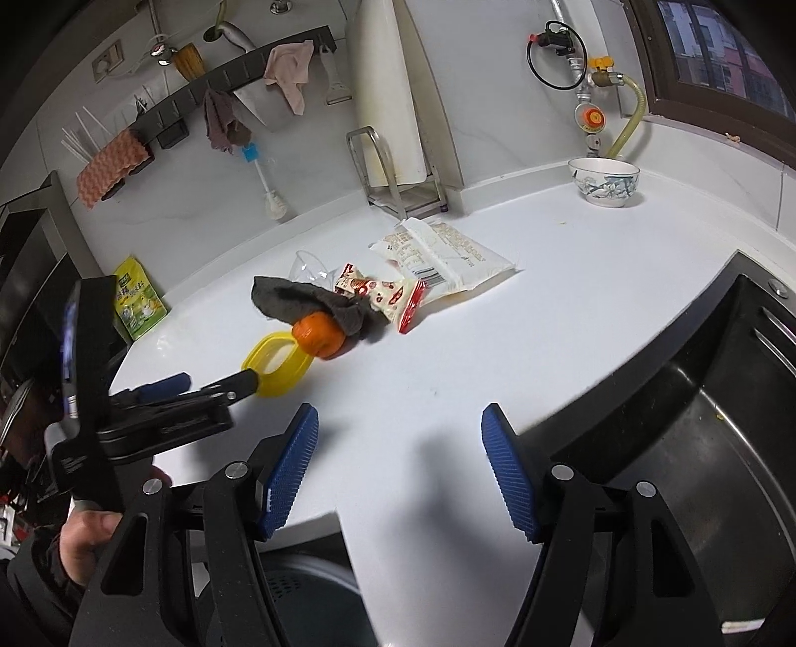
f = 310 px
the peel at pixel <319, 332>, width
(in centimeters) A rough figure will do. 4 centimeters
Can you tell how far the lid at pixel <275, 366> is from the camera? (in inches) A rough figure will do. 11 inches
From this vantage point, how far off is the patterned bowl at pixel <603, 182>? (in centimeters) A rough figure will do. 31 centimeters
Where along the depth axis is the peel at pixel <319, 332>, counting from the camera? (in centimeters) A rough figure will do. 25 centimeters
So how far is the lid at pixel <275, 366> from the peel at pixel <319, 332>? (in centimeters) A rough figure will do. 6 centimeters
